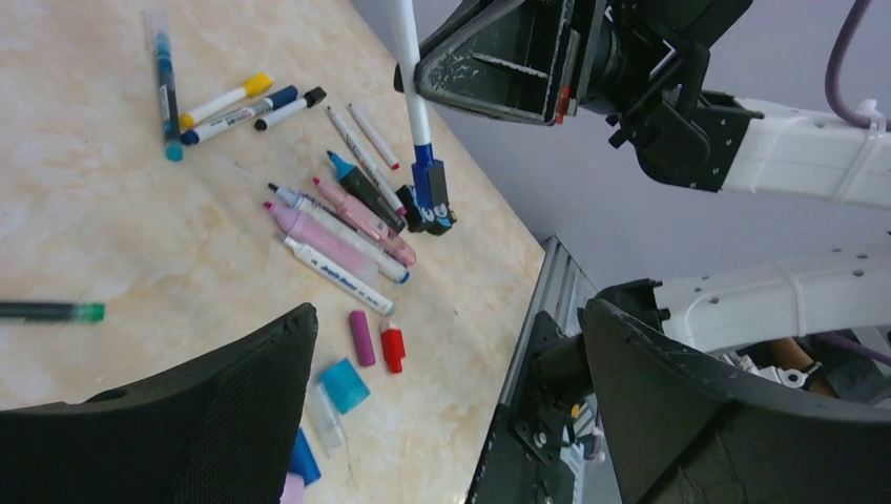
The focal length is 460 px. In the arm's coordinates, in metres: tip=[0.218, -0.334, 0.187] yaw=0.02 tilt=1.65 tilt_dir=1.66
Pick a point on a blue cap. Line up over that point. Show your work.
Blue cap: at (348, 391)
Going straight down, the gripper lands at: (222, 462)
Error right in the picture ~ 0.059 m
Error up in the picture ~ 0.060 m
Picture right, in the arm's axes = (cos(yaw), sin(yaw)) = (cos(0.02), sin(0.02)) = (1.000, 0.020)
Picture up, in the arm's axes = (-sin(yaw), cos(yaw)) = (-0.020, 1.000)
Move = error right * picture right + error up * picture up = 0.059 * (1.000, 0.020) + 0.060 * (-0.020, 1.000) = (0.058, 0.061) m
New position = tip + move = (0.218, -0.334) + (0.058, 0.061) = (0.276, -0.273) m
Length of the move = sqrt(0.058**2 + 0.061**2) = 0.084 m
Lined up already (within 0.02 m)? 0.084 >= 0.02, so no
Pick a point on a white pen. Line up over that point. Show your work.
White pen: at (375, 173)
Going straight down, the gripper lands at: (222, 462)
Error right in the picture ~ 0.042 m
Error up in the picture ~ 0.288 m
Picture right, in the arm's axes = (cos(yaw), sin(yaw)) = (cos(0.02), sin(0.02)) = (1.000, 0.020)
Picture up, in the arm's axes = (-sin(yaw), cos(yaw)) = (-0.020, 1.000)
Move = error right * picture right + error up * picture up = 0.042 * (1.000, 0.020) + 0.288 * (-0.020, 1.000) = (0.036, 0.289) m
New position = tip + move = (0.218, -0.334) + (0.036, 0.289) = (0.254, -0.045) m
Length of the move = sqrt(0.036**2 + 0.289**2) = 0.291 m
Lined up already (within 0.02 m)? 0.291 >= 0.02, so no
